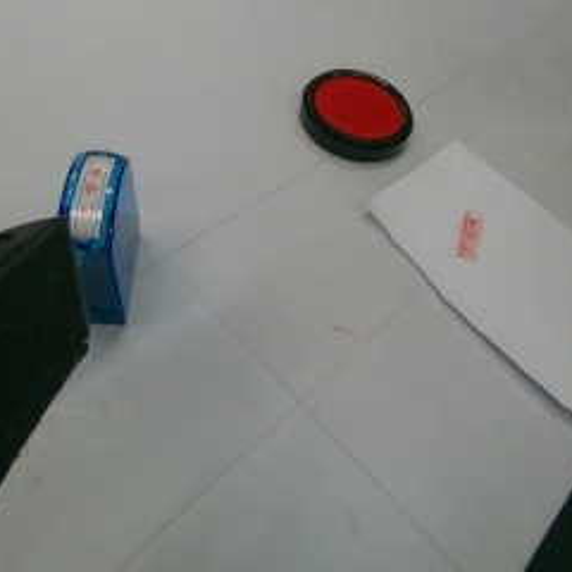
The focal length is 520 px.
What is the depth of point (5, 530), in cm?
17.1
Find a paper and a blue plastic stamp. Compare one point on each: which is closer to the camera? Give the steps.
Paper: pixel (518, 272), depth ≈ 28.1 cm
Blue plastic stamp: pixel (98, 196), depth ≈ 18.4 cm
Compare the depths: 18.4 < 28.1
Closer to the camera: blue plastic stamp
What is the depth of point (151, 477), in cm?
19.0
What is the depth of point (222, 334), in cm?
22.6
